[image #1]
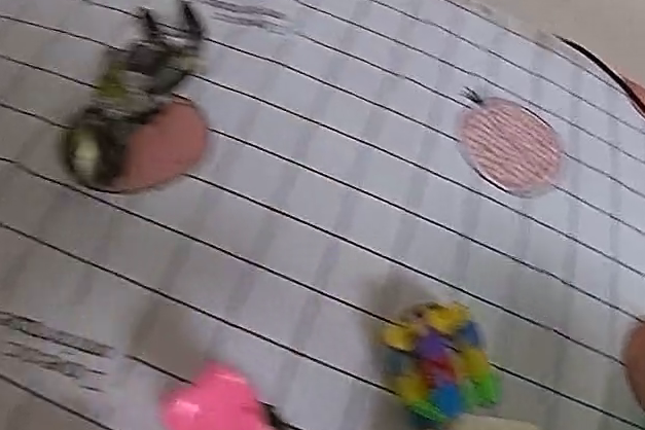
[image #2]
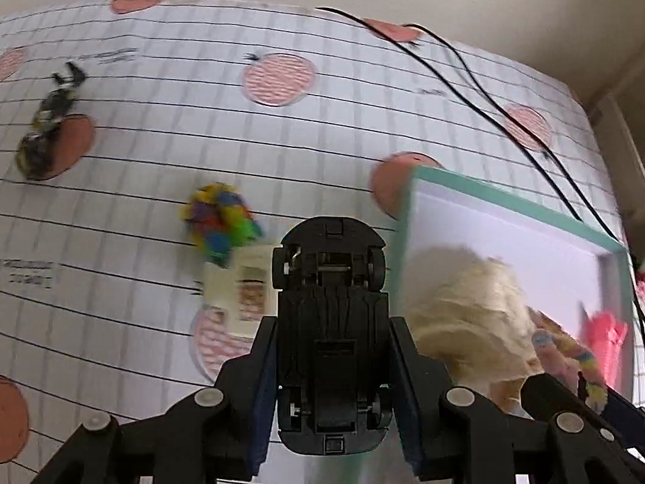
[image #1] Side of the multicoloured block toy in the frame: right.
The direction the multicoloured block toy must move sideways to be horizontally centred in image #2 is right.
